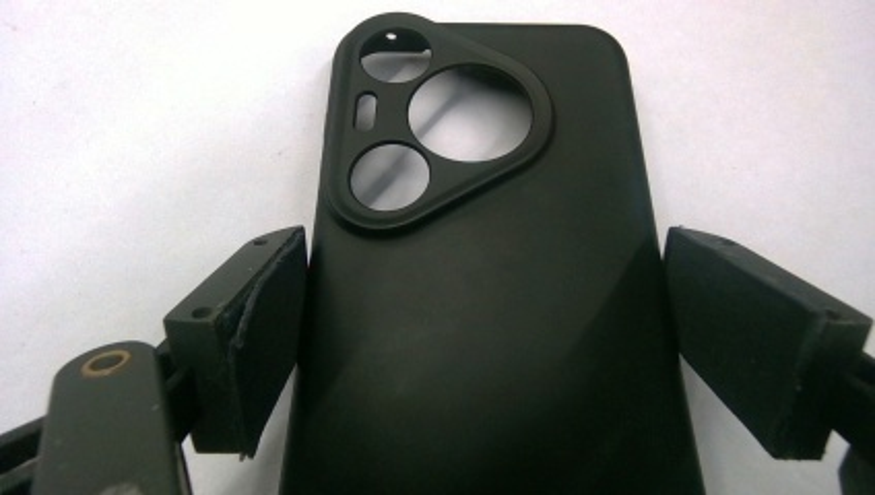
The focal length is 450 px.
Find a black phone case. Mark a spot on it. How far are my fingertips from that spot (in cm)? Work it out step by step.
Where the fingertips would meet: at (477, 255), depth ~ 11.2 cm
Black phone case: at (488, 384), depth ~ 8.0 cm
Ahead = object depth - fingertip depth = 8.0 - 11.2 = -3.2 cm
Right of the fingertips ~ -0.1 cm
Down from the fingertips ~ 2.2 cm
Straight-line distance = sqrt(ahead**2 + right**2 + down**2) = sqrt((-3.2)**2 + (-0.1)**2 + 2.2**2) = 3.9 cm
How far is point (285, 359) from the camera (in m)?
0.079
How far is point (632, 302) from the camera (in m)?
0.084
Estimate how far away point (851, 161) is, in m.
0.116
